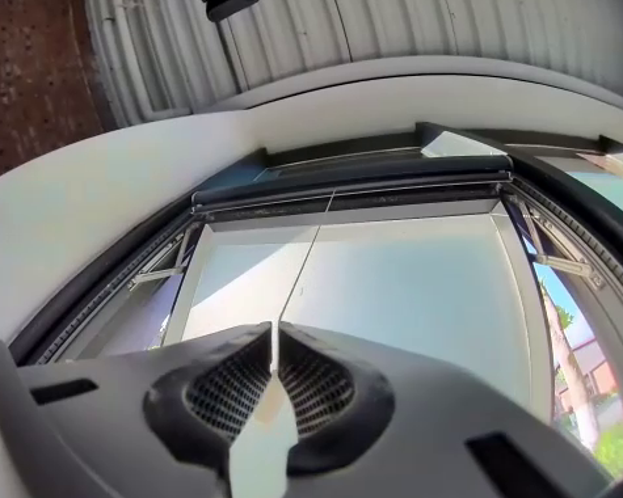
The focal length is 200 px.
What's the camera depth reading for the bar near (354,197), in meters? Approx. 0.419 metres.
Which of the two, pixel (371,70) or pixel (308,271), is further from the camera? Pixel (371,70).
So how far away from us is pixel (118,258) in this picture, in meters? Approx. 0.297 metres.
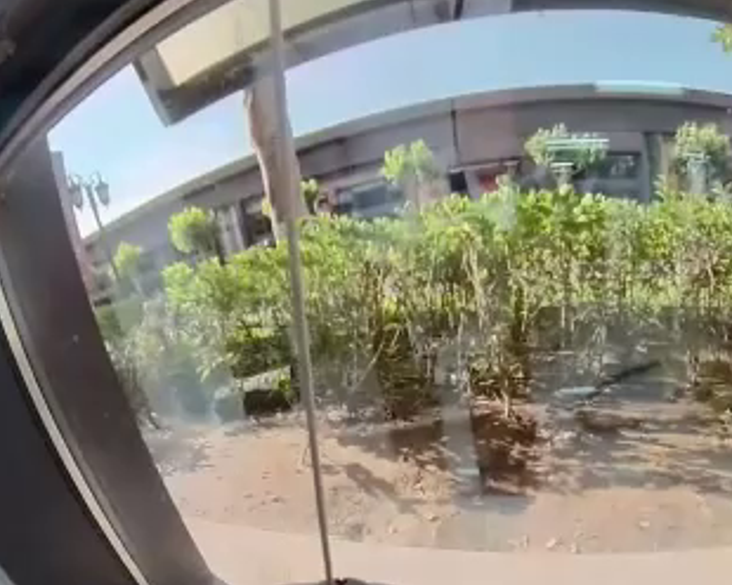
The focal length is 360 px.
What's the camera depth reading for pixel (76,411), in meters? Approx. 0.330 metres.
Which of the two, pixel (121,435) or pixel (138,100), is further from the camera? Pixel (138,100).
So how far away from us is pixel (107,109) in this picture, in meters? Approx. 0.532 metres.
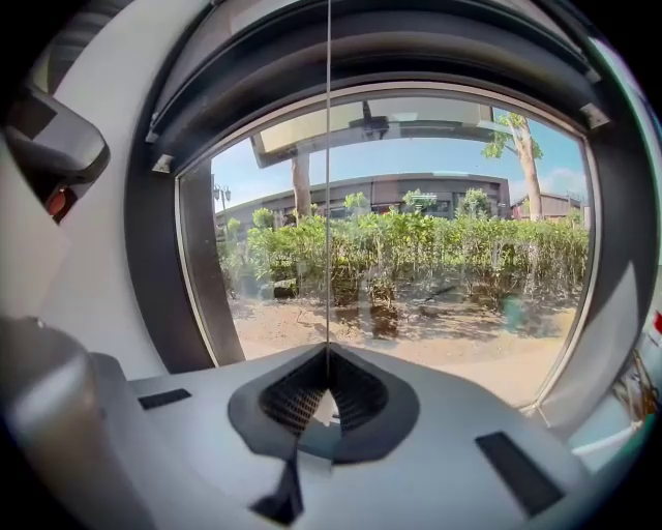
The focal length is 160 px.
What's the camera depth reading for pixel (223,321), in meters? Approx. 0.446 metres.
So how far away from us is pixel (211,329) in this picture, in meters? Approx. 0.369 metres.
